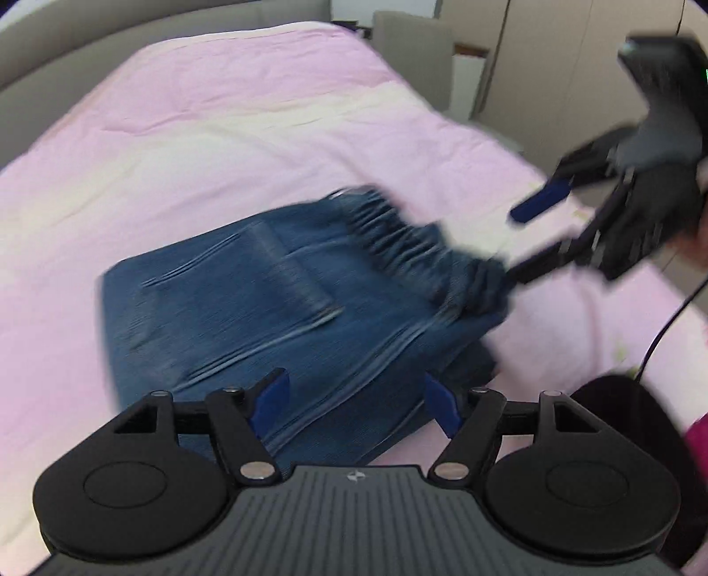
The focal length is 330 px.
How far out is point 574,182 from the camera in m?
0.206

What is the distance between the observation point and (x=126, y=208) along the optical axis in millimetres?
365

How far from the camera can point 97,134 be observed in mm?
493

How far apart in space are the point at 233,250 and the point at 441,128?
0.500 meters

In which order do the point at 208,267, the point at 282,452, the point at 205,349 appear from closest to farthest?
the point at 282,452
the point at 205,349
the point at 208,267

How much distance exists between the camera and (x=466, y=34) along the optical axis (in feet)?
4.249

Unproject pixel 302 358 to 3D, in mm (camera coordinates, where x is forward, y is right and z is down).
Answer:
(195, -32, 38)

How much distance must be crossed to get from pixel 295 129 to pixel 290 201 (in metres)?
0.217

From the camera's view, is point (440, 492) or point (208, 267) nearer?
point (440, 492)

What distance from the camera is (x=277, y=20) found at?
811 millimetres

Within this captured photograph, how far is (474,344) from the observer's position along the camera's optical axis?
0.266 meters

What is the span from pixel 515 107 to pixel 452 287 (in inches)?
65.90

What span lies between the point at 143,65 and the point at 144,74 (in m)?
0.060

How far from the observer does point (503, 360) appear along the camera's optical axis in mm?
278

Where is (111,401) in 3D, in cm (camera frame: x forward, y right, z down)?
(21.7, -21.0, 9.2)

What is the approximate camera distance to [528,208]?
9.17 inches

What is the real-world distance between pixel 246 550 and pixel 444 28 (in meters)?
1.445

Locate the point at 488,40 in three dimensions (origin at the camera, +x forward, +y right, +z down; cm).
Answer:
(122.9, 69.9, -132.6)

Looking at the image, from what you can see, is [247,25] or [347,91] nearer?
[347,91]

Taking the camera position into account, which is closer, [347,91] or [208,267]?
[208,267]

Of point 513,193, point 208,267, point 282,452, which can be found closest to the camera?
point 282,452

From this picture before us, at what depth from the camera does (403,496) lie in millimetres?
53

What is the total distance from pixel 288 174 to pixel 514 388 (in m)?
0.391
